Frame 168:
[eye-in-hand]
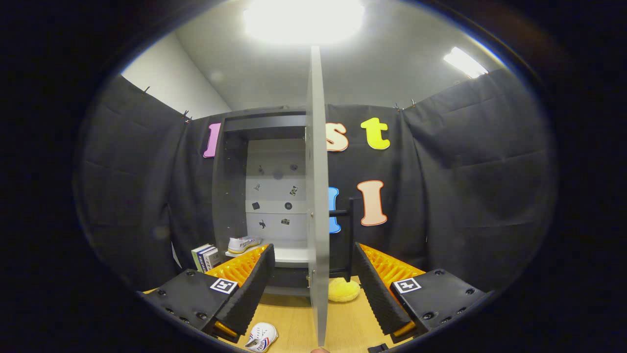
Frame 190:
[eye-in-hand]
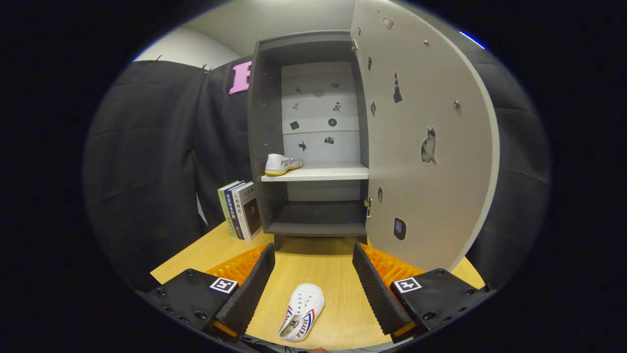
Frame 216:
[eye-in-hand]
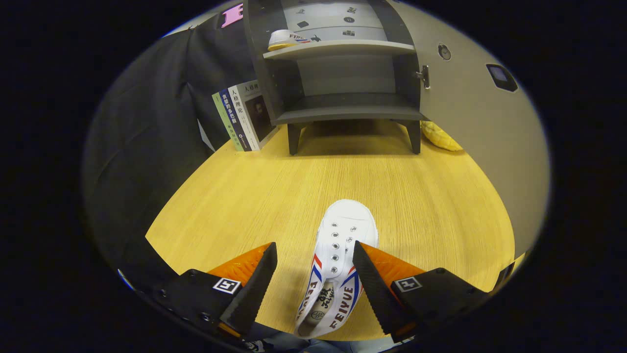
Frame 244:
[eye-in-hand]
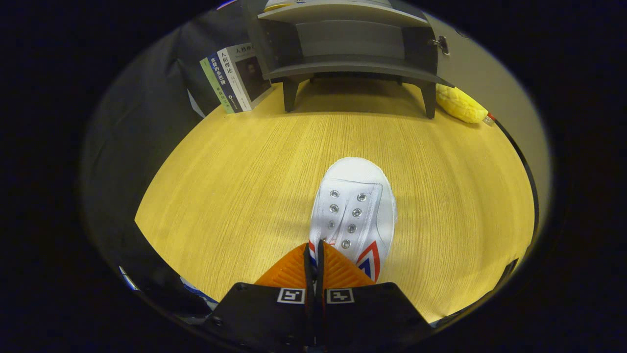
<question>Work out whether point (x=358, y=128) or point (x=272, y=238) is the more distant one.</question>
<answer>point (x=358, y=128)</answer>
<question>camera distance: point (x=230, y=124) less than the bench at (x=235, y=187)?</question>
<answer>nope</answer>
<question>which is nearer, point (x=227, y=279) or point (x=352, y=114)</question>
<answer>point (x=227, y=279)</answer>
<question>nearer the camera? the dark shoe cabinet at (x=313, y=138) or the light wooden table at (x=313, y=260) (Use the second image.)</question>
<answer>light wooden table</answer>
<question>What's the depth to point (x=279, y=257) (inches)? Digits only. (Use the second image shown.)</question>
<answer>18.7</answer>
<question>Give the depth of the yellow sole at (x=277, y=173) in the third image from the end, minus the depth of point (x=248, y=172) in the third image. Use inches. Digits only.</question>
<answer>2.8</answer>
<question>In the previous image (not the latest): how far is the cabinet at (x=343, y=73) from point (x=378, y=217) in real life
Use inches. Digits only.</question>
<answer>20.8</answer>
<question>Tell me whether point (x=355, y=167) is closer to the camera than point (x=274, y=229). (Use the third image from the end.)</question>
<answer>nope</answer>
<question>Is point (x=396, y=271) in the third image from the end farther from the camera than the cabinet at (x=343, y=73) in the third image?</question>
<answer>nope</answer>
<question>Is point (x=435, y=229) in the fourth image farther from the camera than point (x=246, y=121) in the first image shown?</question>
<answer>nope</answer>
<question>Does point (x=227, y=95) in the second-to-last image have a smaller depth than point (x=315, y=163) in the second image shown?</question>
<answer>yep</answer>
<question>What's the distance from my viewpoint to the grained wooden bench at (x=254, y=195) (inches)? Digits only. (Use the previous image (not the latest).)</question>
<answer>12.2</answer>
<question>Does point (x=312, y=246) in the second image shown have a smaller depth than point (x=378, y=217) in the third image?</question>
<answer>nope</answer>
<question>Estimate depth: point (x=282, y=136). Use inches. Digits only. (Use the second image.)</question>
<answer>26.1</answer>
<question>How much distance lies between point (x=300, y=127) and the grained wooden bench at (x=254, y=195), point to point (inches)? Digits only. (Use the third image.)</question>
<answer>8.3</answer>
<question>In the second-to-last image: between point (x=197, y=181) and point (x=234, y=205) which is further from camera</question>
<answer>point (x=197, y=181)</answer>
